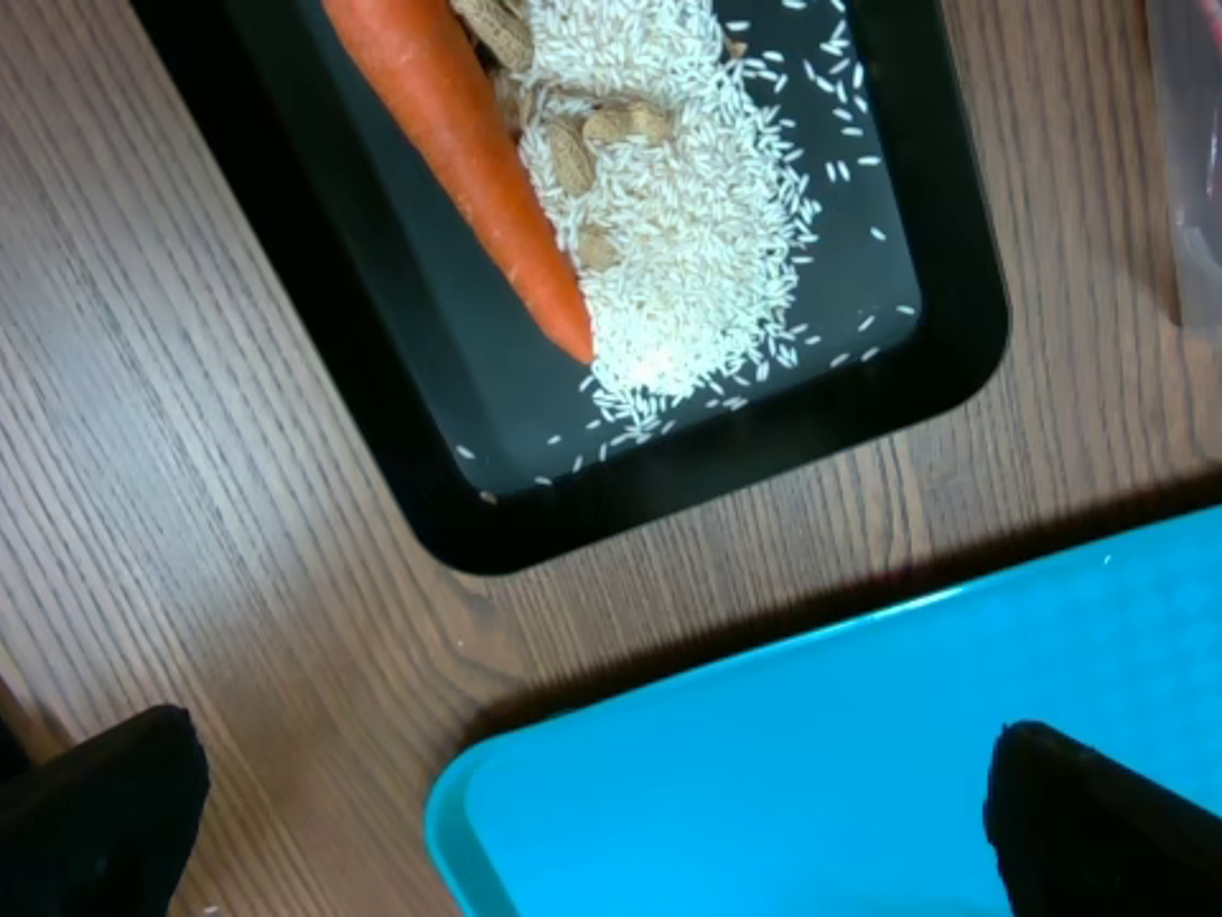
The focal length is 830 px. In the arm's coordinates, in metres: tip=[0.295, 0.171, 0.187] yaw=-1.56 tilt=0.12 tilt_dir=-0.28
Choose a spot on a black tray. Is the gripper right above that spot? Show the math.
Black tray: at (360, 230)
Going straight down, the gripper lands at: (578, 366)
Error right in the image: about -0.069 m
Error up in the image: about 0.044 m
Image right, in the arm's axes = (cos(yaw), sin(yaw)) = (cos(-1.56), sin(-1.56)) = (0.011, -1.000)
Image up, in the arm's axes = (-sin(yaw), cos(yaw)) = (1.000, 0.011)
Move = error right * image right + error up * image up = -0.069 * (0.011, -1.000) + 0.044 * (1.000, 0.011) = (0.043, 0.069) m
Target = tip + move = (0.295, 0.171) + (0.043, 0.069) = (0.338, 0.240) m
Length of the move = sqrt(0.043^2 + 0.069^2) = 0.081 m
Lined up (within 0.02 m)? 0.081 >= 0.02, so no
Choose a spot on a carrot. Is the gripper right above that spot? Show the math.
Carrot: at (406, 42)
Going straight down, the gripper lands at: (578, 366)
Error right in the image: about -0.046 m
Error up in the image: about 0.094 m
Image right, in the arm's axes = (cos(yaw), sin(yaw)) = (cos(-1.56), sin(-1.56)) = (0.011, -1.000)
Image up, in the arm's axes = (-sin(yaw), cos(yaw)) = (1.000, 0.011)
Move = error right * image right + error up * image up = -0.046 * (0.011, -1.000) + 0.094 * (1.000, 0.011) = (0.093, 0.047) m
Target = tip + move = (0.295, 0.171) + (0.093, 0.047) = (0.388, 0.218) m
Length of the move = sqrt(0.093^2 + 0.047^2) = 0.104 m
Lined up (within 0.02 m)? 0.104 >= 0.02, so no
